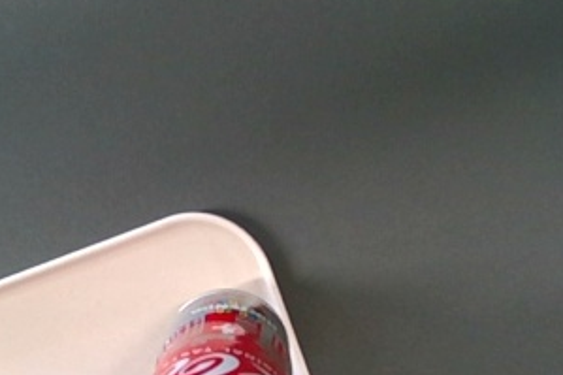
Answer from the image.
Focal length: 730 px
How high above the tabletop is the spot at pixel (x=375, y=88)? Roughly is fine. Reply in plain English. Its height is 0 millimeters.
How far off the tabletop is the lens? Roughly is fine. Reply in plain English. The camera is at 316 millimeters.
